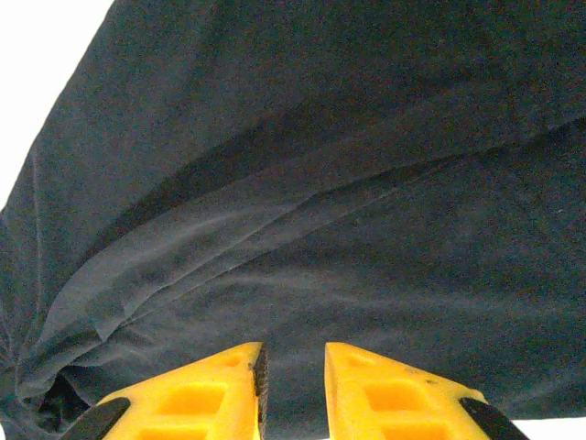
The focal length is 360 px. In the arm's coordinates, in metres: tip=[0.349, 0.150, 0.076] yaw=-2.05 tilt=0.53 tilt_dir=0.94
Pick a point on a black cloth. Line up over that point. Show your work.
Black cloth: pixel (296, 176)
Going straight down, the gripper lands at: (374, 261)
Offset right in the picture ~ -0.032 m
Offset up in the picture ~ 0.032 m
Picture right, in the arm's axes = (cos(yaw), sin(yaw)) = (cos(-2.05), sin(-2.05)) = (-0.461, -0.887)
Picture up, in the arm's axes = (-sin(yaw), cos(yaw)) = (0.887, -0.461)
Move = offset right * picture right + offset up * picture up = -0.032 * (-0.461, -0.887) + 0.032 * (0.887, -0.461) = (0.043, 0.014) m
New position = tip + move = (0.349, 0.150) + (0.043, 0.014) = (0.392, 0.164) m
Distance to move = sqrt(0.043**2 + 0.014**2) = 0.045 m
Lined up before moving (within 0.02 m)? 0.045 >= 0.02, so no
